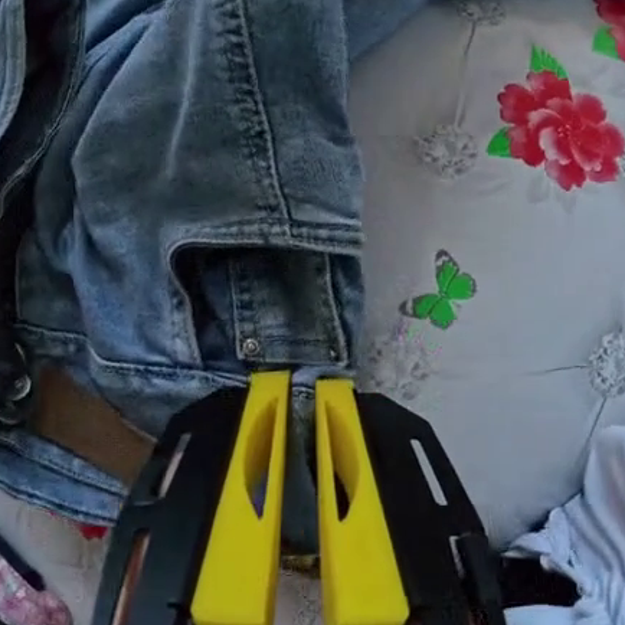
the spot at (445, 90) distance from lens (m): 0.15
the spot at (586, 357) distance from the spot at (595, 219) (m): 0.06
the spot at (612, 314) distance from lens (m): 0.15
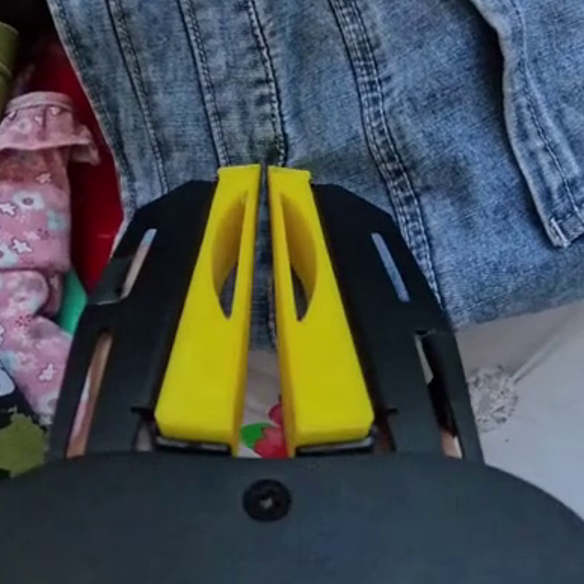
the spot at (20, 462) distance from lens (m): 0.14
the spot at (447, 379) distance from the spot at (338, 403) (m): 0.02
the spot at (338, 403) distance from lens (m): 0.07
